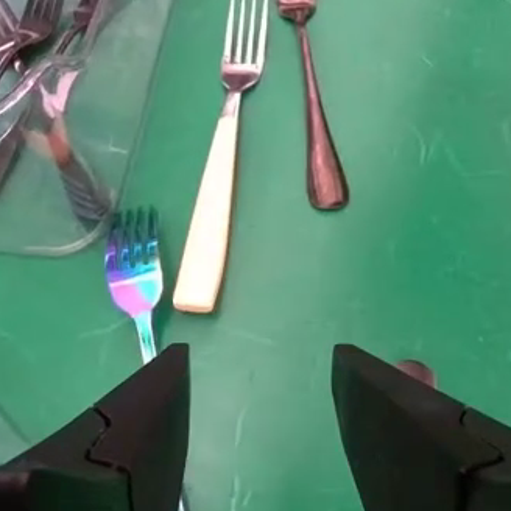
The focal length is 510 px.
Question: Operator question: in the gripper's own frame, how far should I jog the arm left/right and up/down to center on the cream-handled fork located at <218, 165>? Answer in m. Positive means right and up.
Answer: (-0.009, 0.022)

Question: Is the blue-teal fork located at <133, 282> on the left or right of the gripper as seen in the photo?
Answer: left

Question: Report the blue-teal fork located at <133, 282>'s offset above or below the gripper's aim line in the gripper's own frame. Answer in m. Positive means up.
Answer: -0.022

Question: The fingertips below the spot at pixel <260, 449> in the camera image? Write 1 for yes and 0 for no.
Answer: 0

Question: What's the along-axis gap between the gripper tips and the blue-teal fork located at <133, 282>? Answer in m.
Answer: 0.112

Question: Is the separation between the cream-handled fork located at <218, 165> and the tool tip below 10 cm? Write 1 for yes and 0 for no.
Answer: 0

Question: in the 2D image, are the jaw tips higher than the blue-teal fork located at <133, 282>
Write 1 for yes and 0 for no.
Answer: 0

